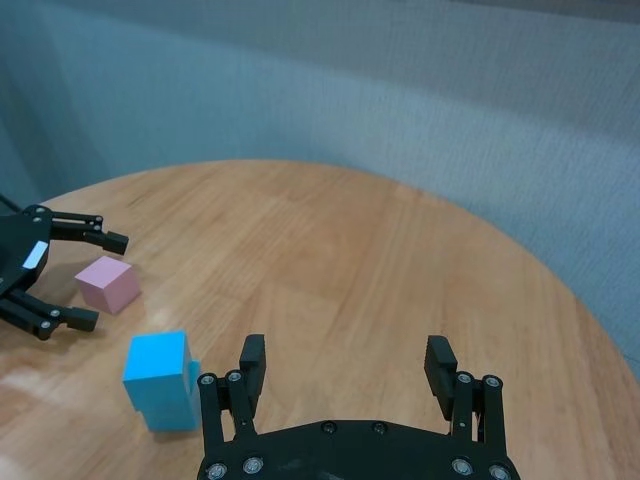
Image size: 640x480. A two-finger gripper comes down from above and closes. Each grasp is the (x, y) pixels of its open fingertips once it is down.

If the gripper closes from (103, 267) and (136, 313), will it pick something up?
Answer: Yes

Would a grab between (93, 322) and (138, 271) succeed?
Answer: Yes

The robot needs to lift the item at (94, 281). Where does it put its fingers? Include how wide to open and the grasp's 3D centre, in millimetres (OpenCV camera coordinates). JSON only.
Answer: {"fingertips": [[86, 315], [144, 276]], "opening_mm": 54, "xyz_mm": [-167, 44, 322]}

